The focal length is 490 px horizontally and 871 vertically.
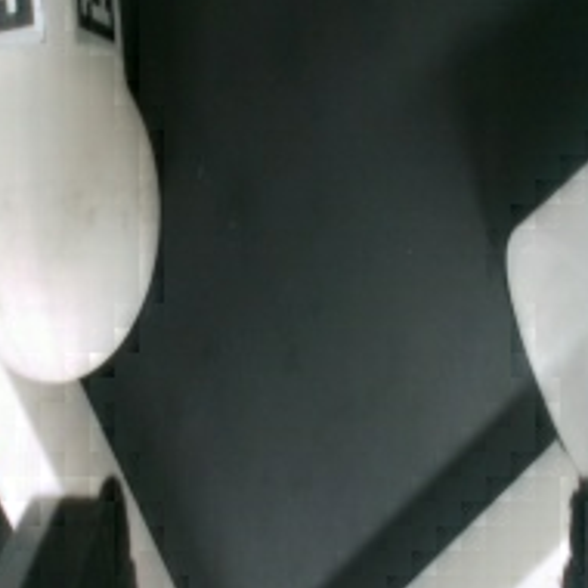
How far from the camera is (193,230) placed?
0.612 ft

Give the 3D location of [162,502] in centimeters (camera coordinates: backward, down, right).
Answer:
(-20.4, 4.8, -5.3)

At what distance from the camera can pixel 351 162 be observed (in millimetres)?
181

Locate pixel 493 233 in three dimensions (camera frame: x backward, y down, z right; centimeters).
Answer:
(-18.3, -1.3, 7.6)

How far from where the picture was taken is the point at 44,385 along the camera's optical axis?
177mm

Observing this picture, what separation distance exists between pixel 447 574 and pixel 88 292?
0.149 meters

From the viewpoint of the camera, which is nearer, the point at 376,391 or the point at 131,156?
the point at 131,156

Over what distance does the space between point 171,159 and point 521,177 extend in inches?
5.14

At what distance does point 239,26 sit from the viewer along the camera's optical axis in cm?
17.4

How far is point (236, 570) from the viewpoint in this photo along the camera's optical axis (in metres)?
0.208

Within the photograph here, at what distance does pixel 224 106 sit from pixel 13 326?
3.13 inches

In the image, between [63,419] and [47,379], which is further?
[63,419]

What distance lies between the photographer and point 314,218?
18.4 cm

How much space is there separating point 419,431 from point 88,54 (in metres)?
0.141

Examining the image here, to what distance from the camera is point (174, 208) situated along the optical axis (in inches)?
7.31

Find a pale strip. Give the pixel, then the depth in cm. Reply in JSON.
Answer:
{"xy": [431, 567], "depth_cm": 20.5}

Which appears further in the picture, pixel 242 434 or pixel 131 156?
pixel 242 434

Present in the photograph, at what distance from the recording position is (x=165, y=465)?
0.201 meters
